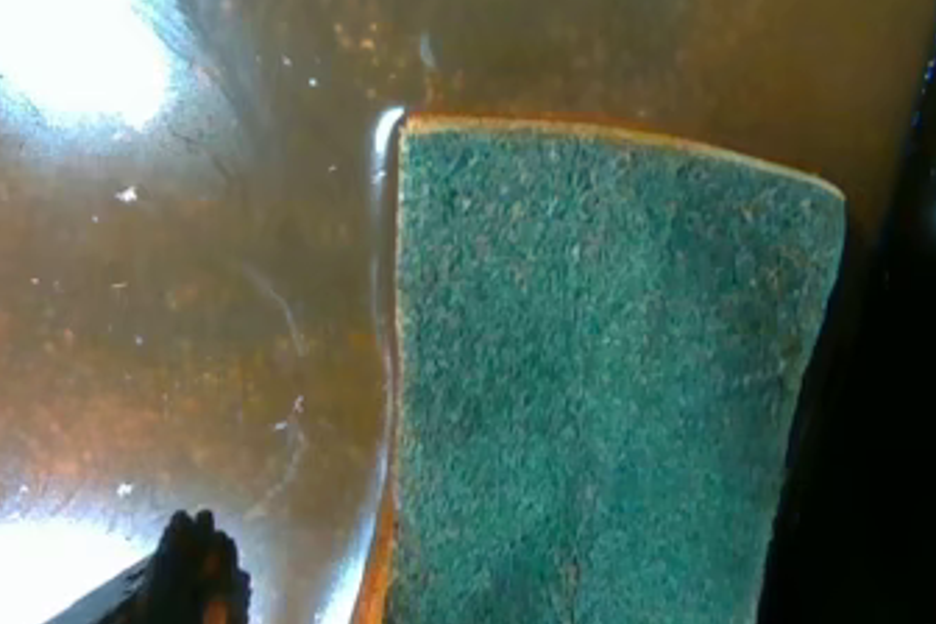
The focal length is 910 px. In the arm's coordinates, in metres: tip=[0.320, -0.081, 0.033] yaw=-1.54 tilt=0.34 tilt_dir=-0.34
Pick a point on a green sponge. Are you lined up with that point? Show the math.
Green sponge: at (600, 424)
Where the gripper would land: (582, 530)
Error right in the image ≈ 0.002 m
Error up in the image ≈ 0.013 m
Image right, in the arm's axes = (cos(yaw), sin(yaw)) = (cos(-1.54), sin(-1.54)) = (0.031, -1.000)
Image up, in the arm's axes = (-sin(yaw), cos(yaw)) = (1.000, 0.031)
Move = error right * image right + error up * image up = 0.002 * (0.031, -1.000) + 0.013 * (1.000, 0.031) = (0.013, -0.002) m
New position = tip + move = (0.320, -0.081) + (0.013, -0.002) = (0.333, -0.083) m
Length of the move = sqrt(0.013^2 + (-0.002)^2) = 0.013 m
Lined up (within 0.02 m)? 0.013 < 0.02, so yes
